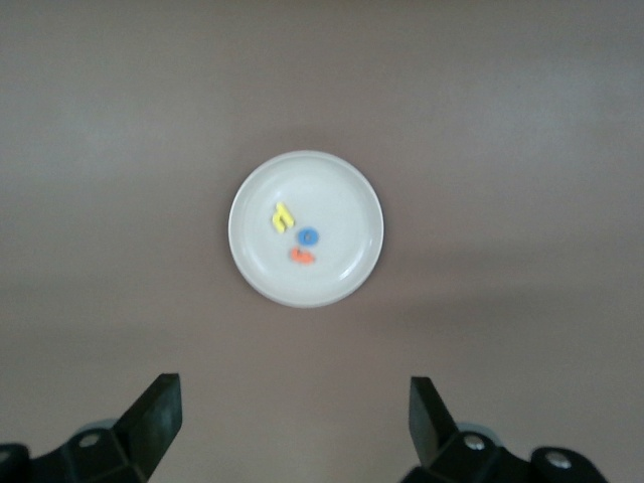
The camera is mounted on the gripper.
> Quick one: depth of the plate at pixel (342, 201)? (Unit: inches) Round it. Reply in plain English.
The camera sees the plate at pixel (342, 201) at a depth of 20 in.
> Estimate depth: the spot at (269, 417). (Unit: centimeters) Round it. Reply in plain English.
The depth of the spot at (269, 417) is 56 cm.
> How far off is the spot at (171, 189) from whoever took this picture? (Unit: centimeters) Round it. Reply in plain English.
The spot at (171, 189) lies at roughly 50 cm from the camera.
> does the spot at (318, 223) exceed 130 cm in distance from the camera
No.
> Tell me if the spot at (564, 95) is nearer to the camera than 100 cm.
Yes.
